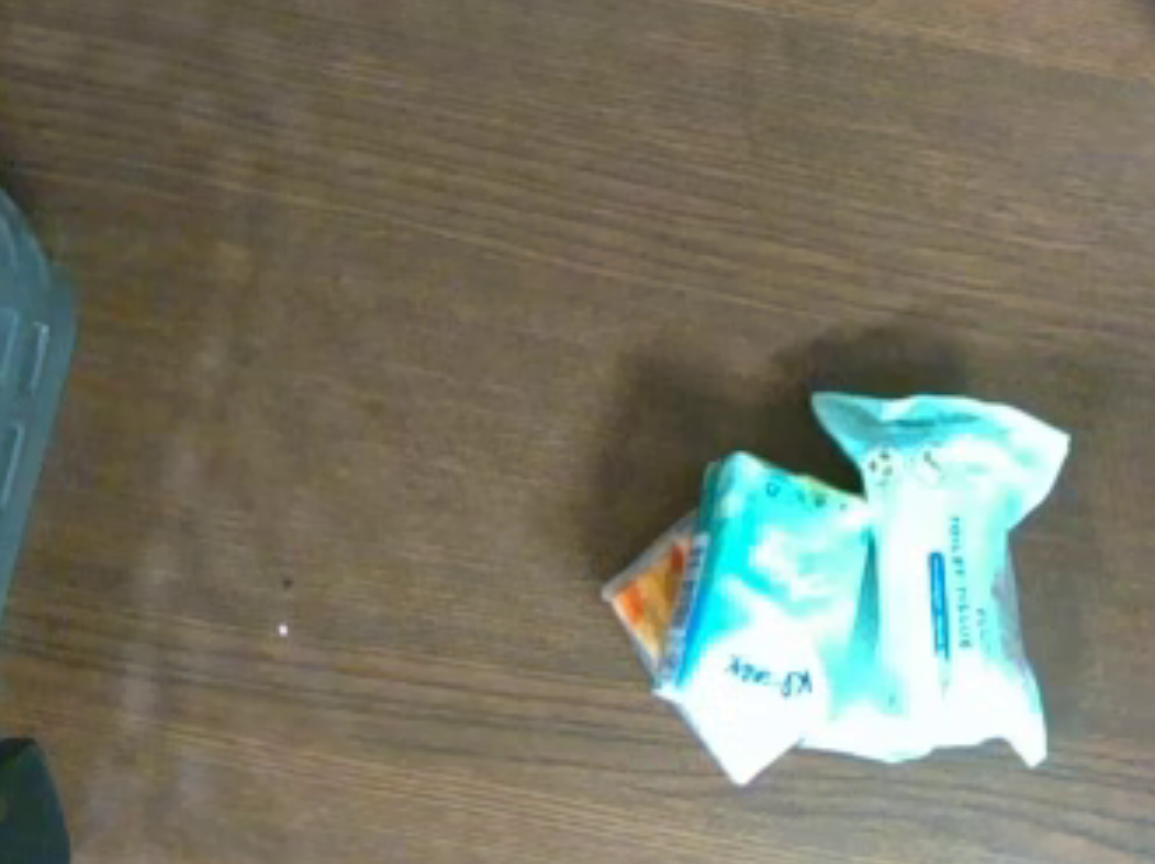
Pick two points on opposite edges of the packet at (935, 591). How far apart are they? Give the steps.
Physical size ≈ 10.9 cm
Endpoints: (932, 747), (940, 398)
Size in pixels = √((940 − 932)² + (747 − 398)²) = 349 px
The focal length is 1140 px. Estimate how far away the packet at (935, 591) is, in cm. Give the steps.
Depth = focal length × physical size / size in pixels = 1140 × 10.9 / 349 = 35.6 cm
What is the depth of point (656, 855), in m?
0.38
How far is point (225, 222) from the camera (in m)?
0.39
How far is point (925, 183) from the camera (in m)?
0.40
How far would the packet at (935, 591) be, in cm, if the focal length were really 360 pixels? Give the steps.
Depth = focal length × physical size / size in pixels = 360 × 10.9 / 349 = 11.2 cm
